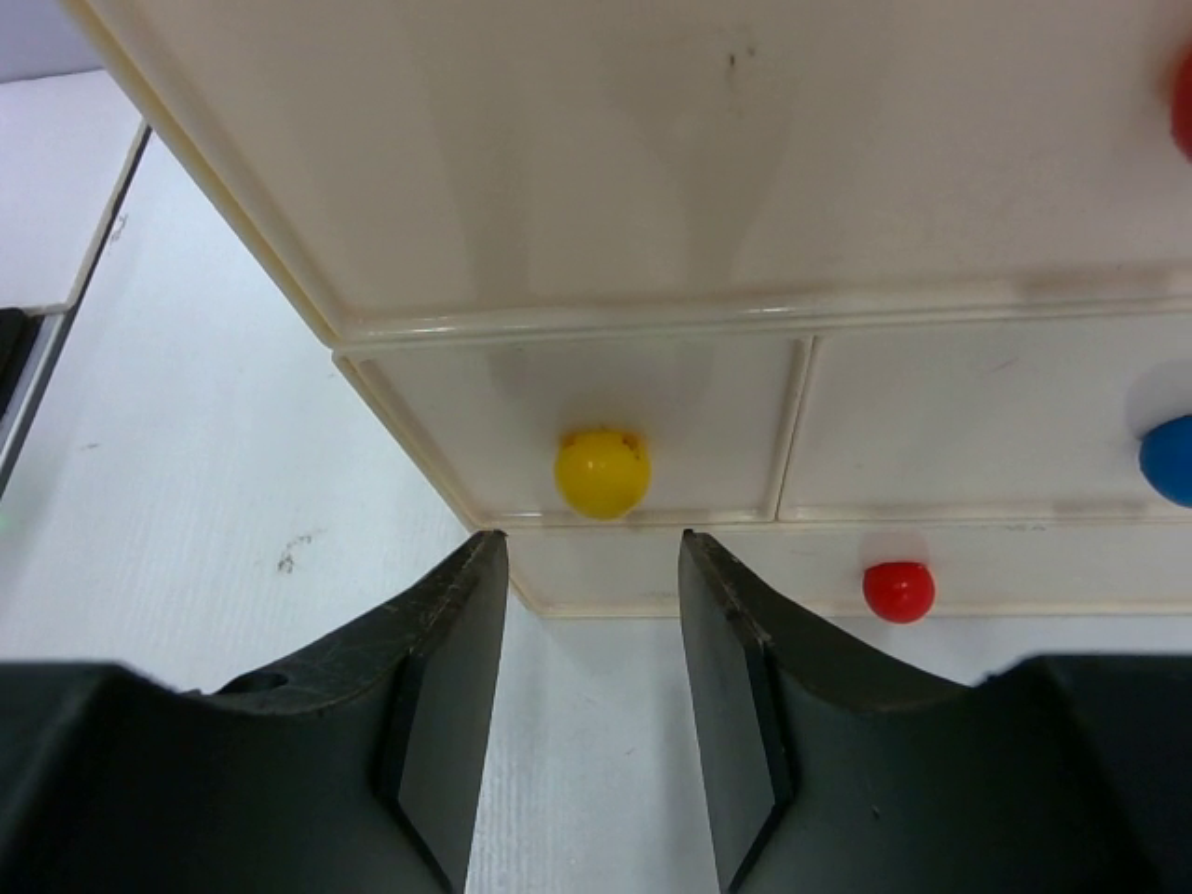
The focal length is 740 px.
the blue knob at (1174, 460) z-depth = 13 cm
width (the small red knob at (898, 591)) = 2 cm
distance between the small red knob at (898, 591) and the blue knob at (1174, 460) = 8 cm
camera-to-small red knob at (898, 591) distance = 20 cm
